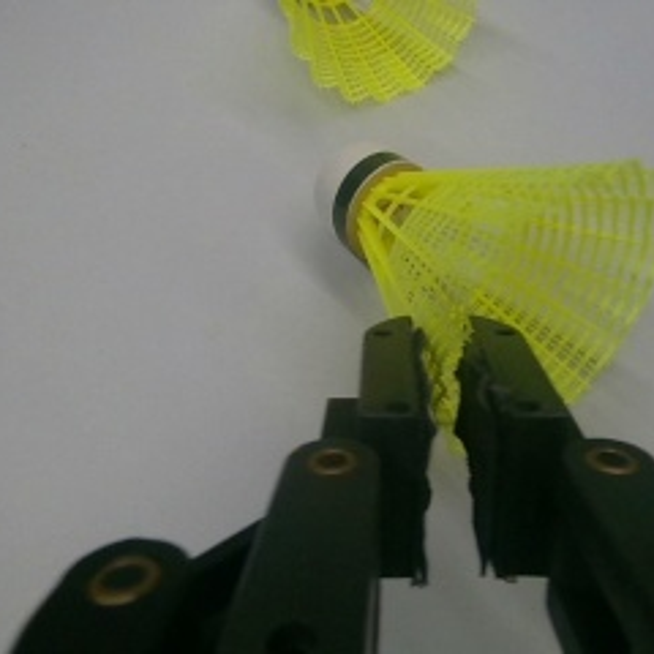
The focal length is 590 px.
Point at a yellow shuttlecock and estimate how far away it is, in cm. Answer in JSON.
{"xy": [374, 47], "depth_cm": 19.6}
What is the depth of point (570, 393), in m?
0.134
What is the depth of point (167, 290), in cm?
15.6
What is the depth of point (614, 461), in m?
0.069
